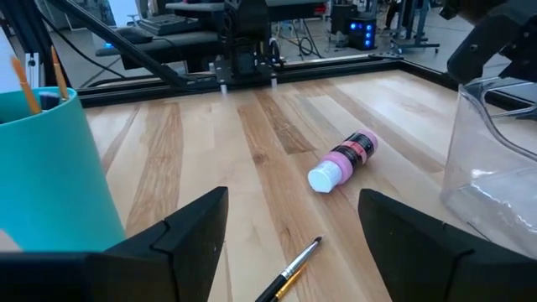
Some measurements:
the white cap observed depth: 0.262 meters
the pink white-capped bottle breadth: 0.029 meters
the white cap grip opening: 0.033 meters
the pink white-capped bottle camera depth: 0.279 meters
